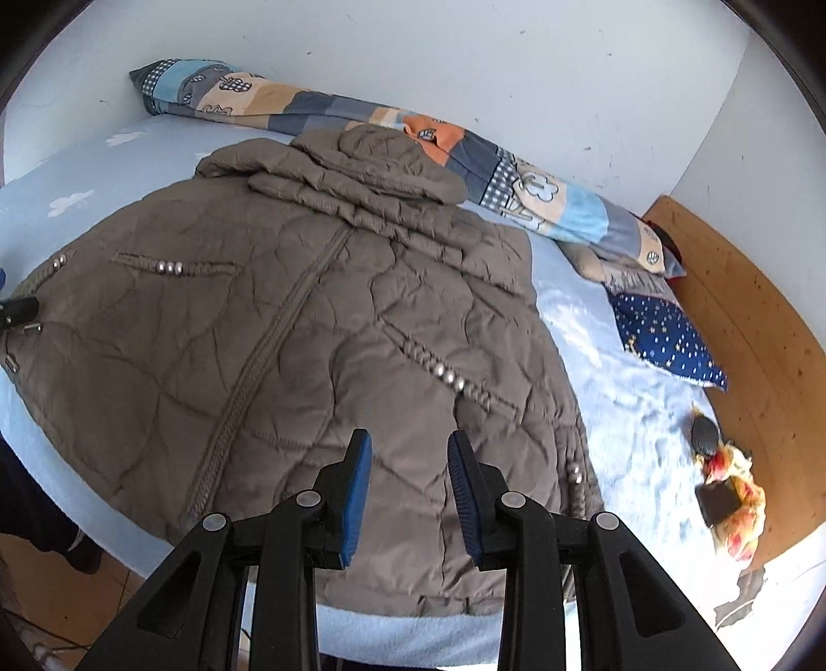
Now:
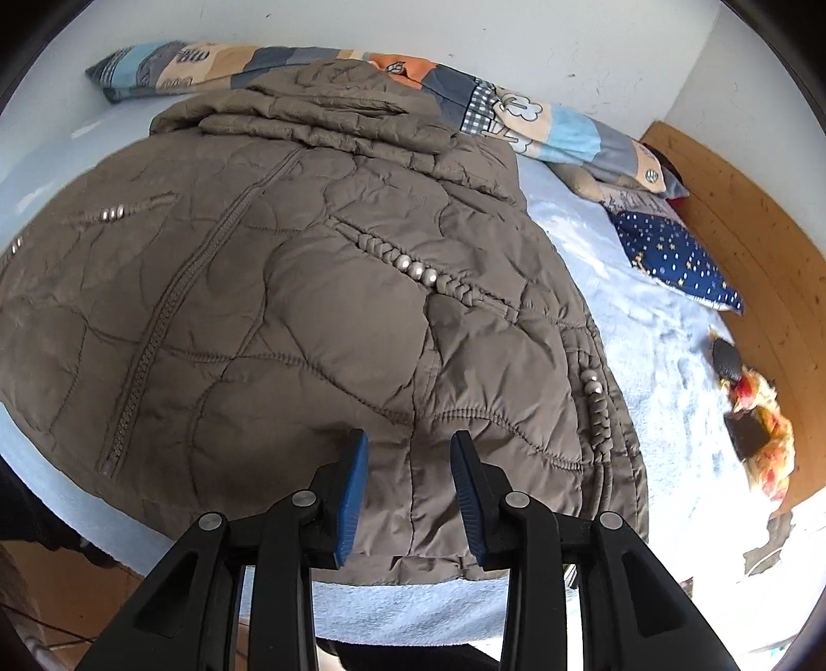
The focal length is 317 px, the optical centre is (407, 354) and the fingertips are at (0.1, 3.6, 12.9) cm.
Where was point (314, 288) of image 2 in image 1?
[375, 395]
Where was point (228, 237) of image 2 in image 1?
[292, 326]
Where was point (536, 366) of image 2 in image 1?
[534, 464]
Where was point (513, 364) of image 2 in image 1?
[517, 462]
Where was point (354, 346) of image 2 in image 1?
[406, 443]
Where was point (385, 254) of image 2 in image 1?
[425, 361]
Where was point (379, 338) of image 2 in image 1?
[423, 437]
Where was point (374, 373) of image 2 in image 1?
[419, 465]
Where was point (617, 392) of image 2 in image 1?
[594, 479]
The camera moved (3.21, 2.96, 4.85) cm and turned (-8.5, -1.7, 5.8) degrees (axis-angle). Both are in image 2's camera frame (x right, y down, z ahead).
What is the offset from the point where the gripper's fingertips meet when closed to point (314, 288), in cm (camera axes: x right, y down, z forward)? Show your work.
Match in image 1: (375, 395)
Lens distortion: small
Without the rotation = (375, 395) rotated by (8.5, 1.7, -5.8) degrees = (387, 350)
Shift in x = 387 - 314 = 73 px
Pixels from centre = 387 - 407 = -20 px
Depth = (focal length · move right - pixels from centre · move ahead) / shift = (317 · 3.21 - (-20) · 4.85) / 73 = (1017.57 - (-97)) / 73 = 1114.57 / 73 = 15.3 cm
Right of the camera ≈ -4.7 cm
Down from the camera ≈ -3.3 cm
Offset = (right, down, depth) - fingertips = (-4.7, -3.3, 15.3) - (0.1, 3.6, 12.9) = (-4.8, -6.9, 2.4) cm
If I closed now, would that point be between the fingertips? no
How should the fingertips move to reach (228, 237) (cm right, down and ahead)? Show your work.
Match in image 1: (292, 326)
Lens distortion: too large to triangulate
Depth by eye ≈ 16.0 cm
Right of the camera ≈ -10.9 cm
Down from the camera ≈ -7.1 cm
Offset = (right, down, depth) - fingertips = (-10.9, -7.1, 16.0) - (0.1, 3.6, 12.9) = (-11.0, -10.7, 3.1) cm
If I closed now, would that point be between the fingertips? no
